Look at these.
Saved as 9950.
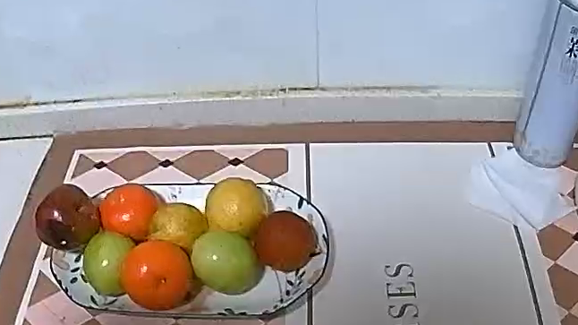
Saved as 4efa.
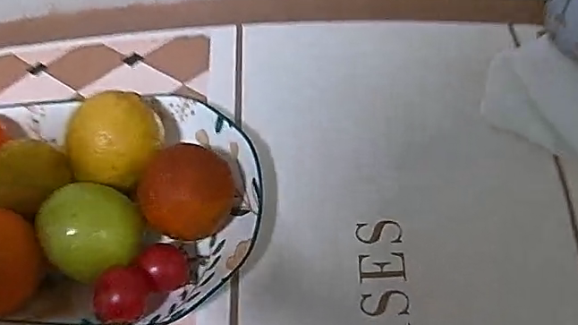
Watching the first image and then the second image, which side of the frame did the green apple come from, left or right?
Right
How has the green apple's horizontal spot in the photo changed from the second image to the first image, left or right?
Right
